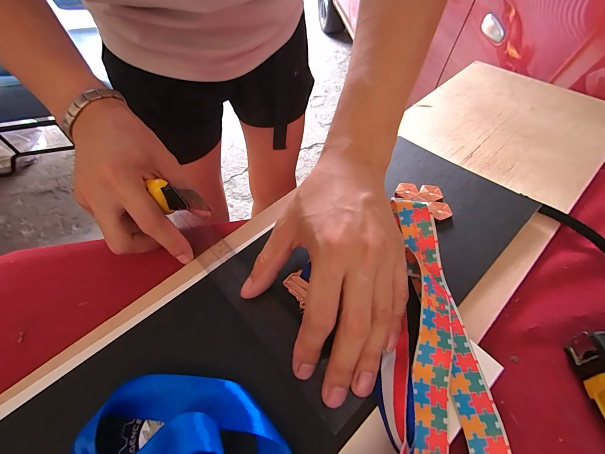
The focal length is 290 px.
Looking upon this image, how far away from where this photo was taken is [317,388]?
18.8 centimetres

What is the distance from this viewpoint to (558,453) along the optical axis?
0.564 ft

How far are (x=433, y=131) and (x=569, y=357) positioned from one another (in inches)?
9.75

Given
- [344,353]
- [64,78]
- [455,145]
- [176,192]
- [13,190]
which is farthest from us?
[13,190]

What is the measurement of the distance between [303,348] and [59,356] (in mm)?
177

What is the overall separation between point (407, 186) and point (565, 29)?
33.67 inches

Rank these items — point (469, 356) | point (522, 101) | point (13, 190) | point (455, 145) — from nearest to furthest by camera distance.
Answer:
point (469, 356) < point (455, 145) < point (522, 101) < point (13, 190)

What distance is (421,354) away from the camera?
18.3 centimetres

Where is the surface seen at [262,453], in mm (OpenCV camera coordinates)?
(-23, 131, 168)

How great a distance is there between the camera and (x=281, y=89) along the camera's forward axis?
482mm

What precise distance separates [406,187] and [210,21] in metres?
0.315

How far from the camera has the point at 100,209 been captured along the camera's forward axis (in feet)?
0.735

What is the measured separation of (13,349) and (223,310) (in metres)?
0.156

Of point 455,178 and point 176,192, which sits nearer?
point 176,192

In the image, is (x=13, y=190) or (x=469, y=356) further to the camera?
(x=13, y=190)

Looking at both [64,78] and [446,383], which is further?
[64,78]

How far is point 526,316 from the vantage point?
214 mm

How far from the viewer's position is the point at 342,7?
1.734 metres

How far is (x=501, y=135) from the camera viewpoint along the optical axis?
1.077 feet

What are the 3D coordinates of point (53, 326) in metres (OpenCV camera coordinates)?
(-0.191, 0.077, 0.223)

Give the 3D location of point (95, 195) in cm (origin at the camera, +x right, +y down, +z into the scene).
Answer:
(-15.9, -2.4, 22.2)

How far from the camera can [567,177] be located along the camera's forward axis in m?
0.285

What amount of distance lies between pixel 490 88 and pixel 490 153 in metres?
0.142
